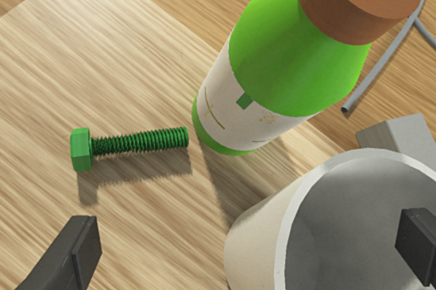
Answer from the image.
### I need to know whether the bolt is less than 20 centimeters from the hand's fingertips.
yes

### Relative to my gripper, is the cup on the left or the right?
right

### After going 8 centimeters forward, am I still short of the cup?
no

